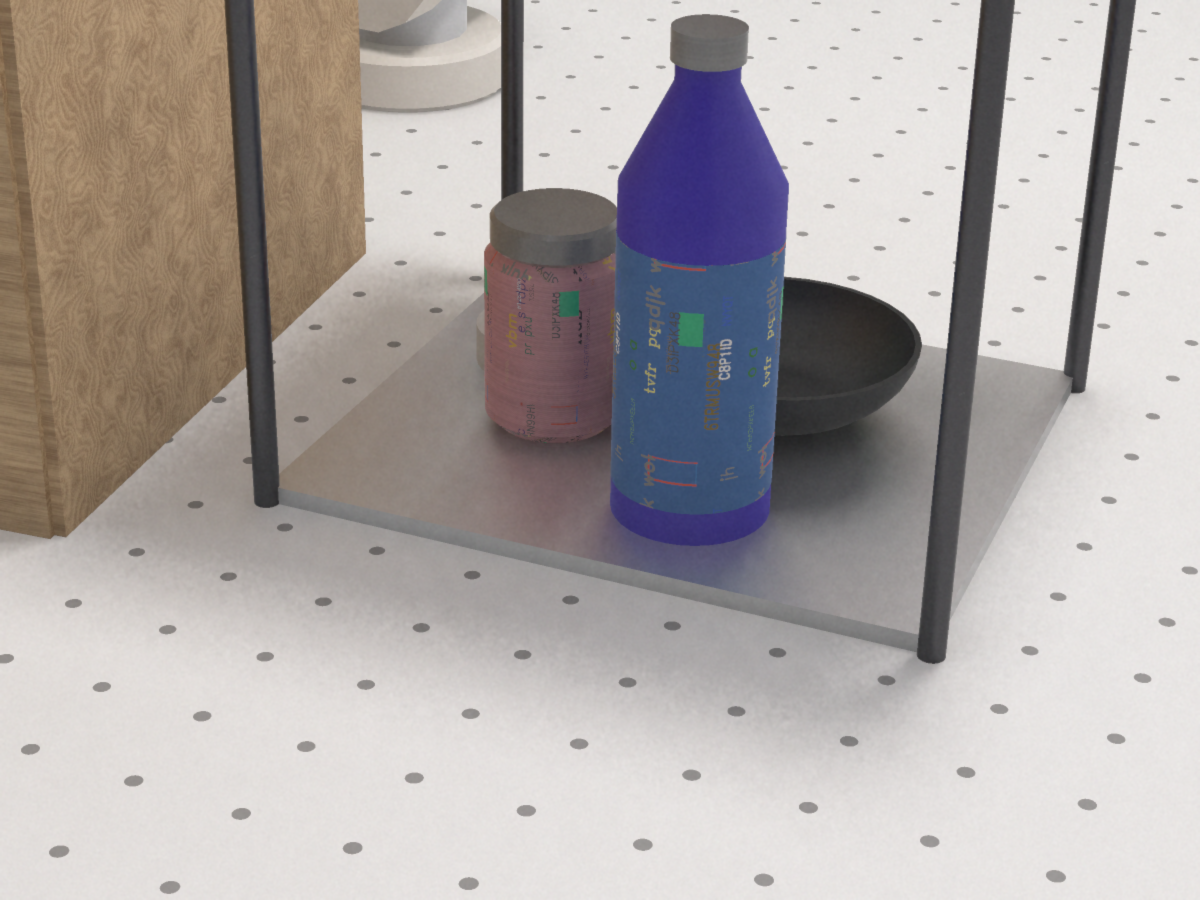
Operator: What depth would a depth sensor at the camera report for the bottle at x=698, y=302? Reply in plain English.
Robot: From where the picture was taken, the bottle at x=698, y=302 is about 3.0 ft away.
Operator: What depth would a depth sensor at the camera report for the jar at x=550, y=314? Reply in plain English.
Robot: From where the picture was taken, the jar at x=550, y=314 is about 3.3 ft away.
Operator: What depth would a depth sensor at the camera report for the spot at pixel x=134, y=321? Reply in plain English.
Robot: From where the picture was taken, the spot at pixel x=134, y=321 is about 3.3 ft away.
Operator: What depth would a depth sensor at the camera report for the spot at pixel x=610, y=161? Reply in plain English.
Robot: From where the picture was taken, the spot at pixel x=610, y=161 is about 4.5 ft away.
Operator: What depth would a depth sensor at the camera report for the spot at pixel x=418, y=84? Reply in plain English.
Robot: From where the picture was taken, the spot at pixel x=418, y=84 is about 4.7 ft away.
